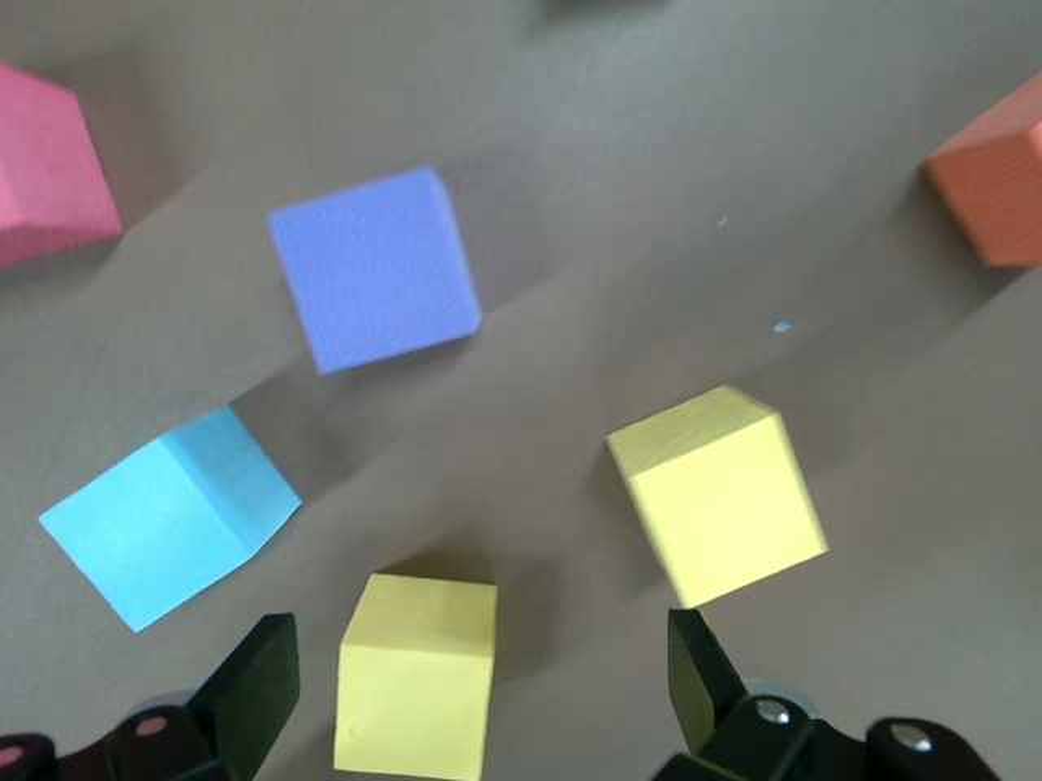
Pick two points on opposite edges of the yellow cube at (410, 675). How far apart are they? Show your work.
Actual span ~ 6.3 cm
Edges: (337, 669), (491, 683)
Span in the image = sqrt((491 - 337)**2 + (683 - 669)**2) = 155 px
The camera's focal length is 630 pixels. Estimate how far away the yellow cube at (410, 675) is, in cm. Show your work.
Distance from the camera = focal length * actual span / span in the image = 630 * 6.3 / 155 = 25.6 cm
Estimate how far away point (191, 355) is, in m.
0.287
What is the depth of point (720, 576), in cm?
24.8
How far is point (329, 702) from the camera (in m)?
0.324
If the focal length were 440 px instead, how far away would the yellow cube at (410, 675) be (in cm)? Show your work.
Distance from the camera = focal length * actual span / span in the image = 440 * 6.3 / 155 = 17.9 cm
